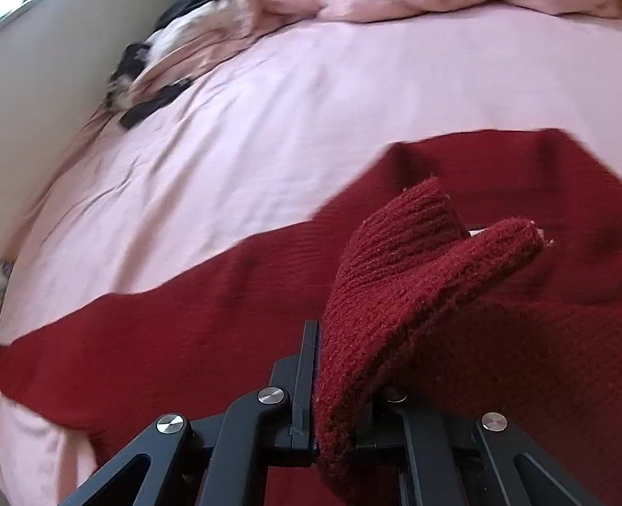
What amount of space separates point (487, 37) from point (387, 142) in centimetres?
28.3

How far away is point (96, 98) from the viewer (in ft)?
2.72

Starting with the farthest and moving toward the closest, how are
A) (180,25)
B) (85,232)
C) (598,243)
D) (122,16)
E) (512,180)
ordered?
(122,16), (180,25), (85,232), (512,180), (598,243)

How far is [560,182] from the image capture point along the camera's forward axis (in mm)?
172

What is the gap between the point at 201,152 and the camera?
1.374ft

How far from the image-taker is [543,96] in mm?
236

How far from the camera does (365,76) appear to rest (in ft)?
1.24

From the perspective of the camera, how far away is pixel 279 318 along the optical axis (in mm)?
217

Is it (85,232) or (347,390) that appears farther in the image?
(85,232)

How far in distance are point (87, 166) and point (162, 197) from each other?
54.2cm

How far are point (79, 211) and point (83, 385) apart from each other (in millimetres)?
453

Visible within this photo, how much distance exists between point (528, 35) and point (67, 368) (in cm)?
73.0

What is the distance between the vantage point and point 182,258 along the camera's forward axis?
30.8 cm

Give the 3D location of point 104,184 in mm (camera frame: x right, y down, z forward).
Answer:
(-425, -138, 556)

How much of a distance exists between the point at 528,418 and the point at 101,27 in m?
1.42

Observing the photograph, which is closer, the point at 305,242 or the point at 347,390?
the point at 347,390

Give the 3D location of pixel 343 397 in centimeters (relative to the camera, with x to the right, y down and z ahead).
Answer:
(0.7, 3.2, 6.7)

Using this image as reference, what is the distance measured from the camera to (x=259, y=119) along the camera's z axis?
41.0cm

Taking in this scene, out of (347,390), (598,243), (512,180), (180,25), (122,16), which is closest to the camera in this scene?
(347,390)

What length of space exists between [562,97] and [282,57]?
19.45 inches

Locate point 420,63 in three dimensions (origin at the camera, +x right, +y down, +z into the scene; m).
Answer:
(0.140, -0.247, 0.352)

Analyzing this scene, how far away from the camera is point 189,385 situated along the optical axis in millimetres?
210

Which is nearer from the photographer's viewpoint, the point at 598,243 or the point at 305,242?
the point at 598,243
